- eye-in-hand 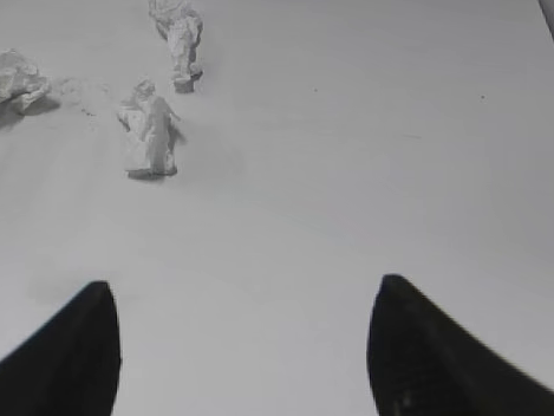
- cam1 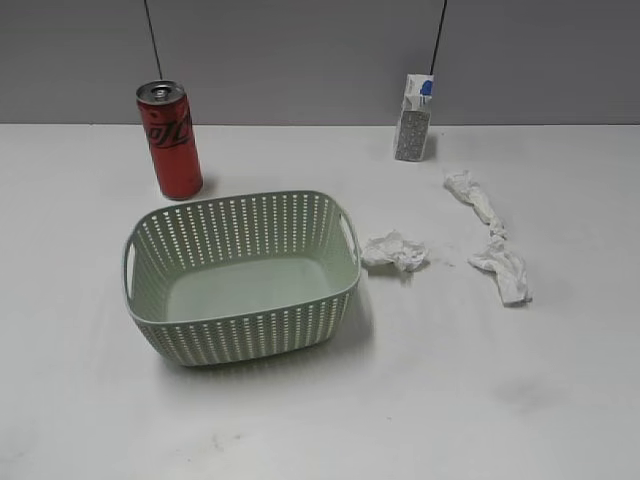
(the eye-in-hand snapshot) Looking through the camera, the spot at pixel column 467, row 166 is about 17.9 inches away.
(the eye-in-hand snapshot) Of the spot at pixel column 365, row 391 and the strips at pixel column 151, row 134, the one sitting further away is the strips at pixel column 151, row 134.
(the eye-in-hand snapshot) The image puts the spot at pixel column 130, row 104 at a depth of 16.9 inches.
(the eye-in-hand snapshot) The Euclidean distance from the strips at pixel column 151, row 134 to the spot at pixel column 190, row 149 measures 1.5 inches.
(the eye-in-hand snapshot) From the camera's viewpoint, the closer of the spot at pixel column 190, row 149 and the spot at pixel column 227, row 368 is the spot at pixel column 227, row 368.
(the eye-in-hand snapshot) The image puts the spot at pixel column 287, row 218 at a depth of 15.8 inches.
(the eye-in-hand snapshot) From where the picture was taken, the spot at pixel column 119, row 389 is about 12.3 inches away.
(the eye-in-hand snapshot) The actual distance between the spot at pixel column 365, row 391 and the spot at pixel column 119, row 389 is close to 5.3 inches.
